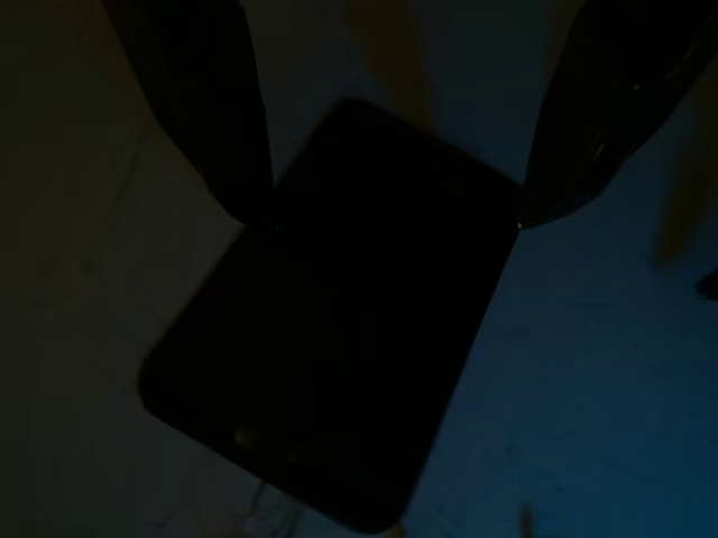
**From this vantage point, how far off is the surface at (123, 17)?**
~0.058 metres

